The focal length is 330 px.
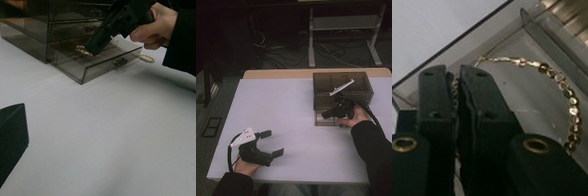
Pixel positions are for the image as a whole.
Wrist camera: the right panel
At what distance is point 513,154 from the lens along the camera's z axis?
0.228ft

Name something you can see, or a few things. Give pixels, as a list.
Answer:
- gold chain (573, 110)

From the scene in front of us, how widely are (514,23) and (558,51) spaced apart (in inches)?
0.96

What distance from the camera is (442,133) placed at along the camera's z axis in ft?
0.24

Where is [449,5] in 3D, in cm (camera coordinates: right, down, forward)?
(-2.1, -4.9, 16.9)

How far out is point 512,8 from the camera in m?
0.16

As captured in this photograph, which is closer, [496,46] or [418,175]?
[418,175]

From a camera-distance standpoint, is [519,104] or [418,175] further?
[519,104]

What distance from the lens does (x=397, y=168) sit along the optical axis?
0.198 ft

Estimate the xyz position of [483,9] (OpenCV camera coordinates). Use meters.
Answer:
(-0.004, -0.044, 0.165)

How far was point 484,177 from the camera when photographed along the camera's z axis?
7.6 centimetres

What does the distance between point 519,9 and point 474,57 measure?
0.03 meters

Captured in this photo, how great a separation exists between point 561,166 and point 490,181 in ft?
0.06

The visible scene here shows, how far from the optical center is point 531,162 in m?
0.07

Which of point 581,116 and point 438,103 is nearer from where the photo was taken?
point 438,103

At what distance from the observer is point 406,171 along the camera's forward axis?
0.06m

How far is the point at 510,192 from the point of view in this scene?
2.87 inches
